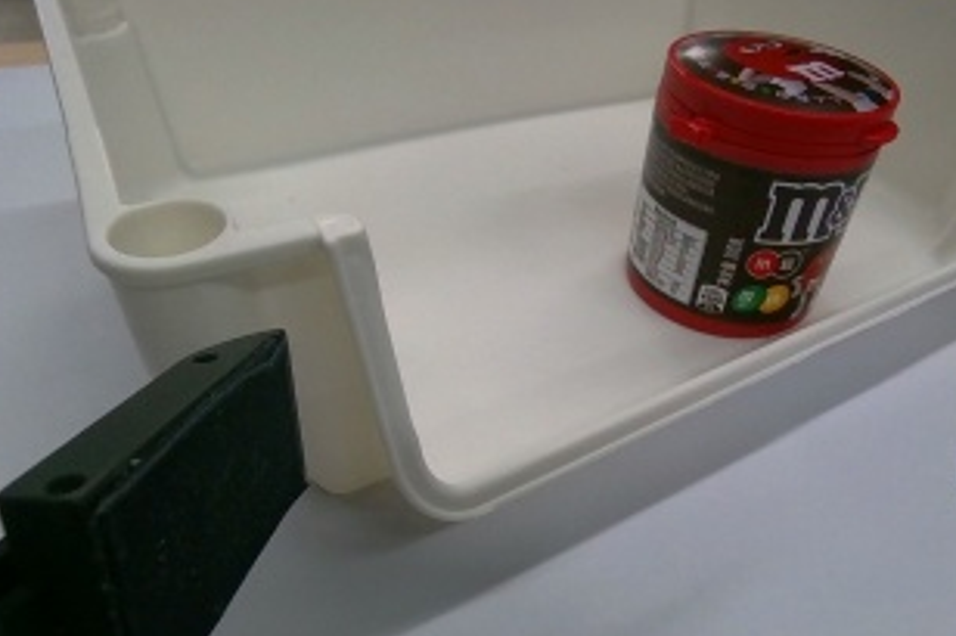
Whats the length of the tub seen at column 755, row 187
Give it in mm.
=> I'd put the tub seen at column 755, row 187 at 89 millimetres.
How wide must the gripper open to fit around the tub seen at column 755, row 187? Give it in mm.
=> About 62 millimetres.
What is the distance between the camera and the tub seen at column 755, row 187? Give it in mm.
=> It's about 181 millimetres away.
